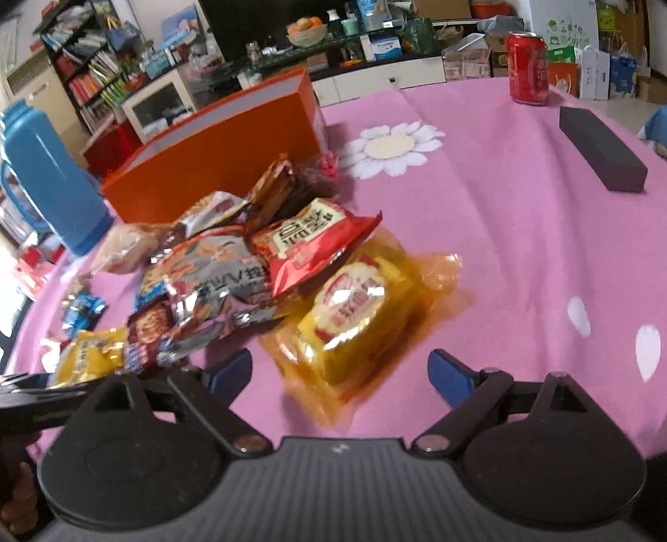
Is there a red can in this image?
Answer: Yes.
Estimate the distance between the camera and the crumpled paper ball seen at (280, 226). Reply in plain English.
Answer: I can't tell, because I don't see any crumpled paper ball.
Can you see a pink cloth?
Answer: Yes.
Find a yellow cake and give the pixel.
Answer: (354, 317)
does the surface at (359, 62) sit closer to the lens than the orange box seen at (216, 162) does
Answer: No.
